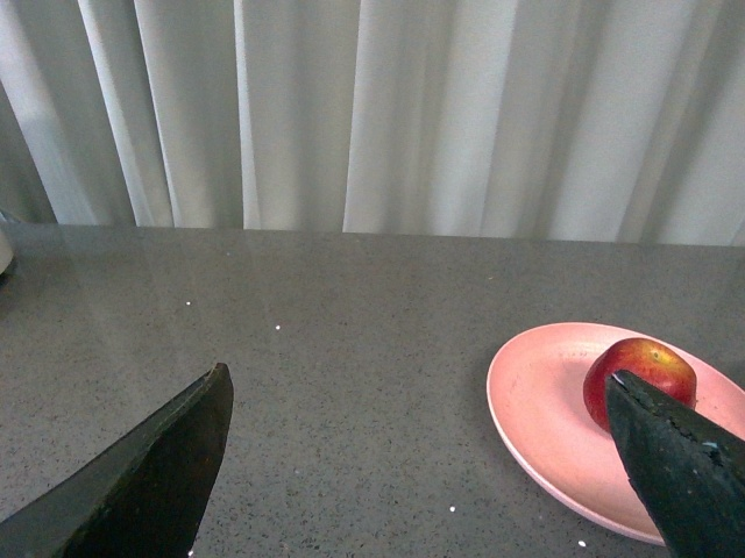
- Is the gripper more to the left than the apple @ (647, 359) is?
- Yes.
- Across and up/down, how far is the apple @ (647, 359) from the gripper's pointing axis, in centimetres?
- 20.4 centimetres to the right / 15.8 centimetres down.
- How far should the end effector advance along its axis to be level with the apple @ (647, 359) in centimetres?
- 20.1 centimetres.
